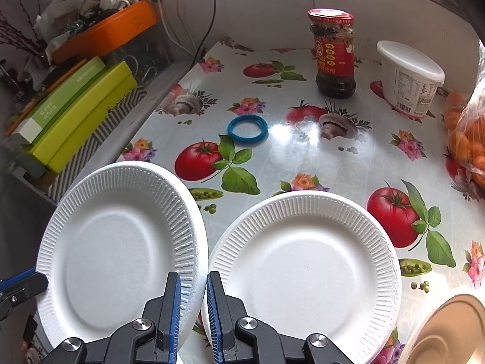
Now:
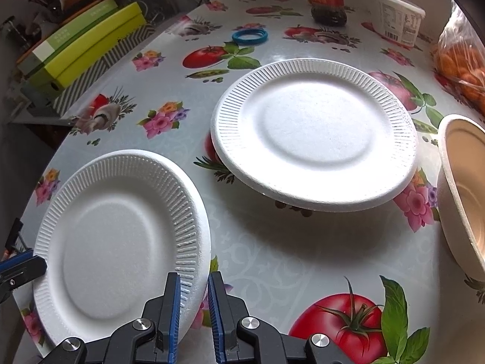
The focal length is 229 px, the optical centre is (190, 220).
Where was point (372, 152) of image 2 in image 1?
[347, 328]
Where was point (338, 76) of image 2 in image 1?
[338, 220]
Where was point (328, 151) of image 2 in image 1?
[306, 329]
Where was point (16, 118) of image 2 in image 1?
[15, 172]
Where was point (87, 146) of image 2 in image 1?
hidden
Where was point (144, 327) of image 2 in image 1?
on the gripper
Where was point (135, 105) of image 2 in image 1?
hidden
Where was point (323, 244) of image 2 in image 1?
out of view
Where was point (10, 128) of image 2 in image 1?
[10, 178]
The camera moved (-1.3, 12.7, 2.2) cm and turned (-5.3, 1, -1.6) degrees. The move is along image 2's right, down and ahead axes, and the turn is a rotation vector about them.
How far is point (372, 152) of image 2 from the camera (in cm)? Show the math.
Match in image 1: (347, 328)
Lens distortion: too large to triangulate
Estimated depth ≈ 12.3 cm
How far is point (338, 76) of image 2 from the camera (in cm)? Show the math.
Match in image 1: (338, 220)
Lens distortion: too large to triangulate
Estimated depth ≈ 15.3 cm
